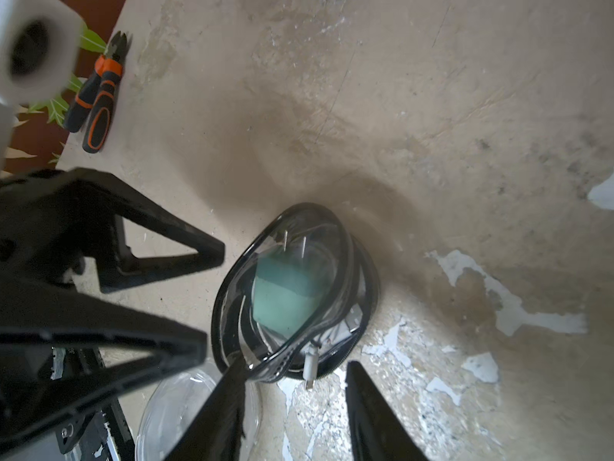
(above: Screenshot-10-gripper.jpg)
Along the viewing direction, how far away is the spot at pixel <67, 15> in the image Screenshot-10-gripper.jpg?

0.079 meters

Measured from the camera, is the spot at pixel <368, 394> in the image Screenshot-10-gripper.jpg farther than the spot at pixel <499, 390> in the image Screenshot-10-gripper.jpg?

nope

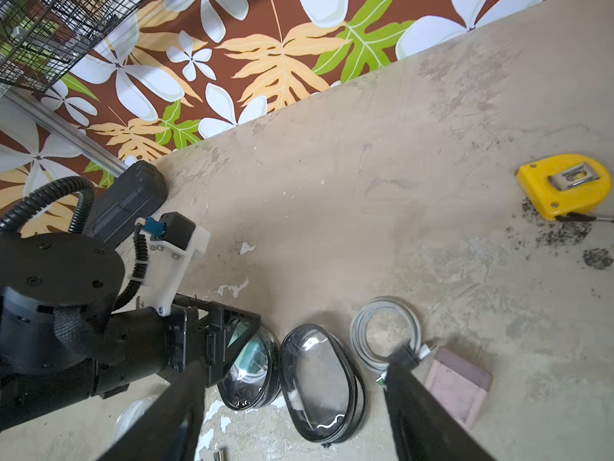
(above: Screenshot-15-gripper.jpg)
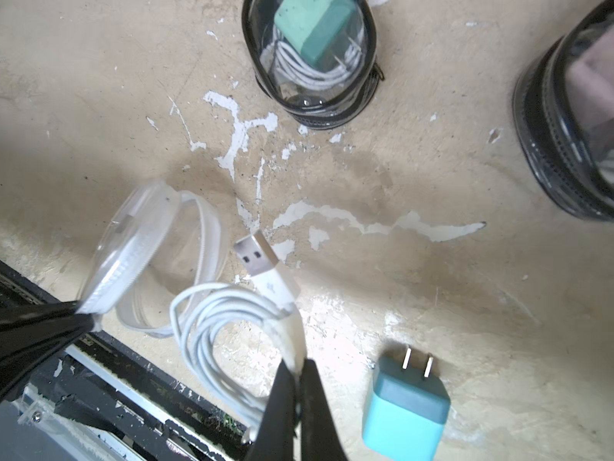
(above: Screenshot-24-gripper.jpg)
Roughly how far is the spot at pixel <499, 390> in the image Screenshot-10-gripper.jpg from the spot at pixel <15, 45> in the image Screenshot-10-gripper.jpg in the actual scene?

0.230 meters

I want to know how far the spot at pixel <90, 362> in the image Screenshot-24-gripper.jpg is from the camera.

0.240 meters

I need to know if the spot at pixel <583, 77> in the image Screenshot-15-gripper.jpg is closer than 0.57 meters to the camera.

yep

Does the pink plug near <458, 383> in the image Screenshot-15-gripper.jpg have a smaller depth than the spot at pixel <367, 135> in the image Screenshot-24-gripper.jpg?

nope

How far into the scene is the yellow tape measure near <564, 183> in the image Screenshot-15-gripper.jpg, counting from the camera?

0.256 meters

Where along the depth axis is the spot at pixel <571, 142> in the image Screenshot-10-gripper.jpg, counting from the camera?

0.133 meters

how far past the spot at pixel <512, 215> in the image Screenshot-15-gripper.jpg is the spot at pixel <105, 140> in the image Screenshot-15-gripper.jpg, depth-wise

0.458 meters

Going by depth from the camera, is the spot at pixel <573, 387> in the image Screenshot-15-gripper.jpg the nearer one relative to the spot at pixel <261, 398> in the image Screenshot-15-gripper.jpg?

yep

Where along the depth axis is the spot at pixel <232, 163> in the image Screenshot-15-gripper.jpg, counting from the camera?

0.564 meters

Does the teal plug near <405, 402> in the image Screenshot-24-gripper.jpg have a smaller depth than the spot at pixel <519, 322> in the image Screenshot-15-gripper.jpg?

yep

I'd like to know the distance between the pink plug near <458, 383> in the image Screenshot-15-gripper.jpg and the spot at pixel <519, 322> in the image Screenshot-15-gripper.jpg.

0.081 meters

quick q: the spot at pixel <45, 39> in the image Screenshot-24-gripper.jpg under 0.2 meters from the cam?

nope

